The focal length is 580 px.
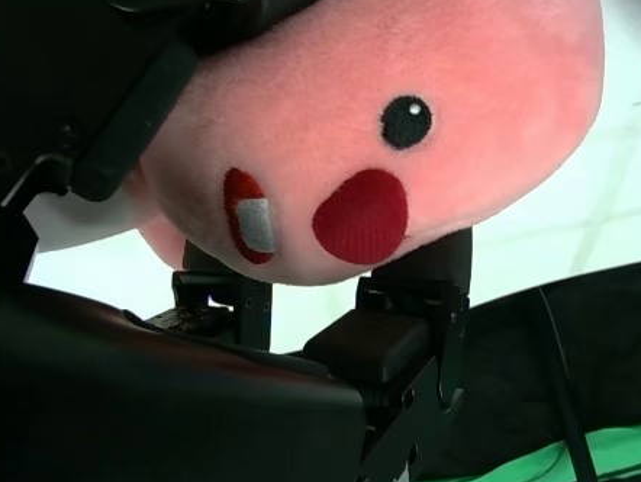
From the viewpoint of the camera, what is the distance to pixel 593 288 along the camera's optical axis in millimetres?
813

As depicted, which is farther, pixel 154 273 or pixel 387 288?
pixel 154 273

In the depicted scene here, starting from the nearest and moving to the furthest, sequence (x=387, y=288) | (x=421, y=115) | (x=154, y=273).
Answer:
1. (x=421, y=115)
2. (x=387, y=288)
3. (x=154, y=273)

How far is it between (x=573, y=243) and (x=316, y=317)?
0.576 ft

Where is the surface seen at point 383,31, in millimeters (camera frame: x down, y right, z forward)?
(-35, 11, 95)

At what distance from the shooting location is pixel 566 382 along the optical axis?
0.776 metres

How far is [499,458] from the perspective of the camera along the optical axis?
753mm

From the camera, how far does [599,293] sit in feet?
2.654

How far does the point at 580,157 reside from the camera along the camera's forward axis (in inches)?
10.55

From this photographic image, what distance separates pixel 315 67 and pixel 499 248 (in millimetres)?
271

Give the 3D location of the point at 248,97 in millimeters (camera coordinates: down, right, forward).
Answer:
(-23, -11, 95)

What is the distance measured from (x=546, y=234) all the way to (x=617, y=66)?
5.31 inches

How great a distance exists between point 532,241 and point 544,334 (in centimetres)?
53.3

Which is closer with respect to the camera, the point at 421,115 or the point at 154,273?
the point at 421,115

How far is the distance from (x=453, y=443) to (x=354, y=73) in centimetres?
76.7

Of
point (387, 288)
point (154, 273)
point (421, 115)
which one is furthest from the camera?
point (154, 273)

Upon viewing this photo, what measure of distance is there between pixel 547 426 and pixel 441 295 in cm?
72.7

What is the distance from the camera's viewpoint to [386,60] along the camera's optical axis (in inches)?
3.74

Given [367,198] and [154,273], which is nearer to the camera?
[367,198]

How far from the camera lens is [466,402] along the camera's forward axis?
798mm

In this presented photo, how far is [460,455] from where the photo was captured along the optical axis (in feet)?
2.510

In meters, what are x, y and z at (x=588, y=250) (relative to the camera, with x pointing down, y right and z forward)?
(0.006, 0.176, 0.361)

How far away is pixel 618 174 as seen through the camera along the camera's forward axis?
0.287 metres
